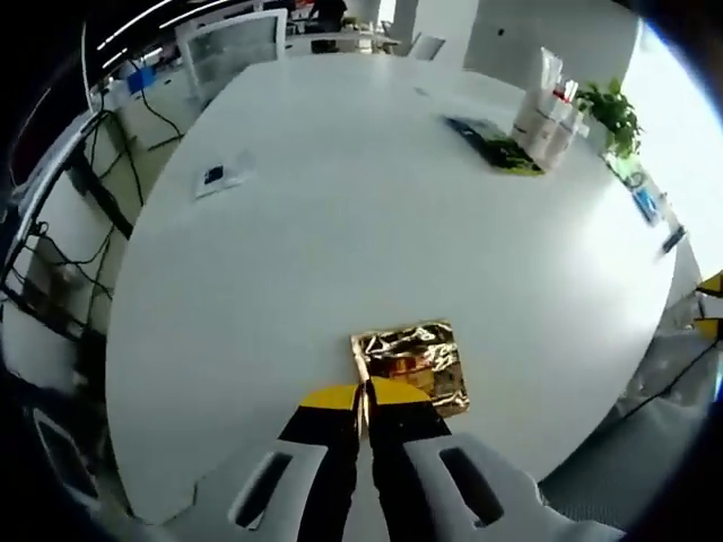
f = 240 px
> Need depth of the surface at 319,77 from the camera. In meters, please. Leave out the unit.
0.399
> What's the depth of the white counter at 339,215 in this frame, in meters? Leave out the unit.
0.183
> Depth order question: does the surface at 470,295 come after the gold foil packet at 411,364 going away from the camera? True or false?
true
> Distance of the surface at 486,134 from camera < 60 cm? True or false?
true
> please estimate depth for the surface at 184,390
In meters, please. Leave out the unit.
0.106
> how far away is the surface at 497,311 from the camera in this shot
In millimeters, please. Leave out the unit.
151
